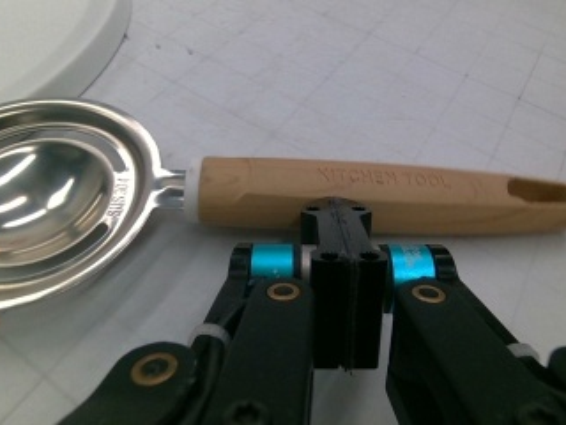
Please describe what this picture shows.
The picture shows a shiny metal kitchen utensil with a wooden handle on a pale surface with faint grid lines, with a black robotic gripper in front of it and part of a white rounded object in the upper left corner.

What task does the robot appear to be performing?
The robot appears to be grasping or manipulating a kitchen utensil by its wooden handle.

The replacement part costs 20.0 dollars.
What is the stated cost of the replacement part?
The stated cost of the replacement part is 20.0 dollars.

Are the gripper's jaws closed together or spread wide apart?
The gripper's jaws are closed together.

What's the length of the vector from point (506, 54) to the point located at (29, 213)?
It's about 8.0in.

